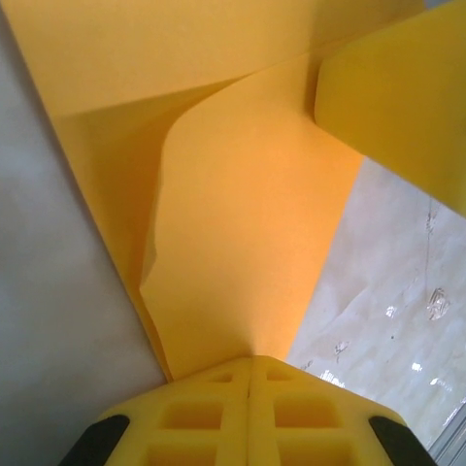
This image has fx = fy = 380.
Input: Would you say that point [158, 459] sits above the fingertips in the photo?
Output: no
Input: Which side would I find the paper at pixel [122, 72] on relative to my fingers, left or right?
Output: left
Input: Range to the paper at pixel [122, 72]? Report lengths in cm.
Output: 5.7
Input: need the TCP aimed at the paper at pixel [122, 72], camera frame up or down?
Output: up
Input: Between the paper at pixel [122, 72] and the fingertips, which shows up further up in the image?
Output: the paper at pixel [122, 72]
